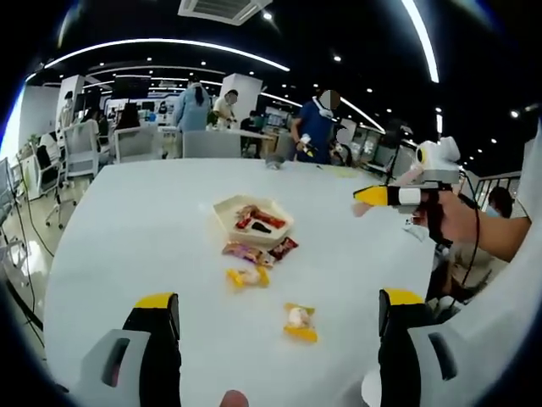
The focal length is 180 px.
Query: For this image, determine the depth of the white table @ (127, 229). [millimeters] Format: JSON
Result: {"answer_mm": 324}
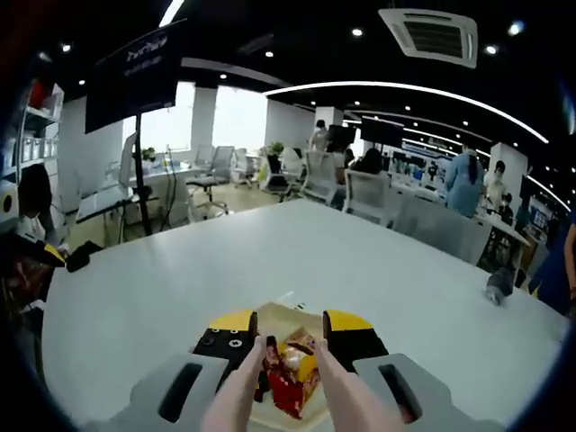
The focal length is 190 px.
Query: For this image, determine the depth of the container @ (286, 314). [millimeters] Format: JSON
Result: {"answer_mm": 292}
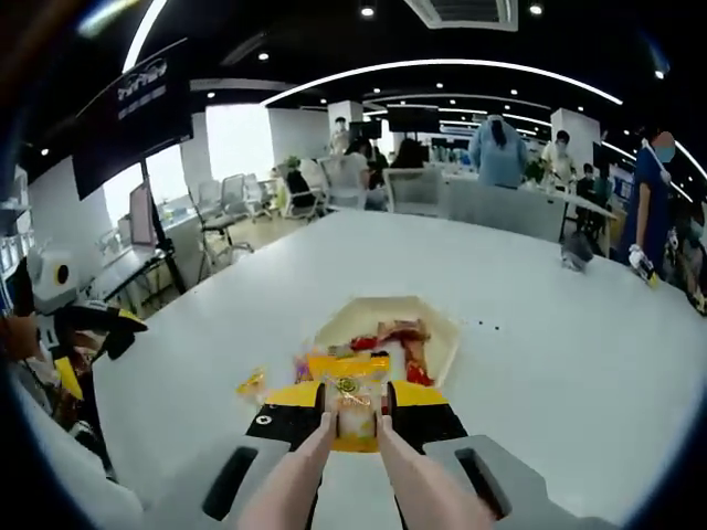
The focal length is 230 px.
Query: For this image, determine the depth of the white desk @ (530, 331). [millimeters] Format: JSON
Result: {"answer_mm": 331}
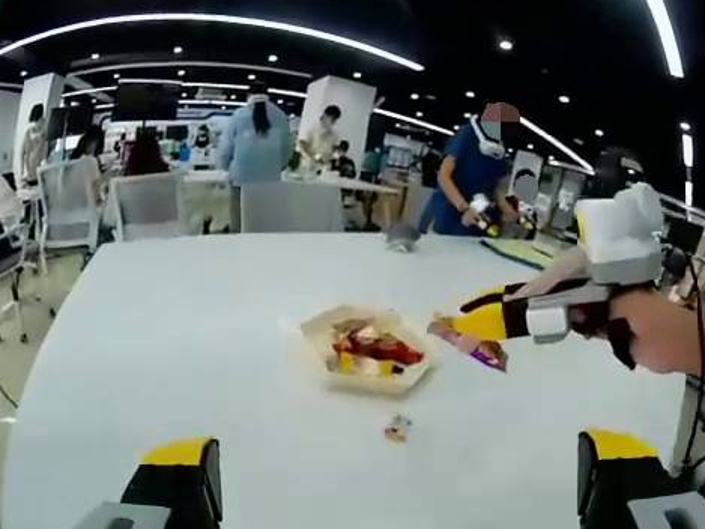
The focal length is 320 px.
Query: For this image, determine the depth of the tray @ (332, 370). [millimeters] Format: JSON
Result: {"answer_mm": 420}
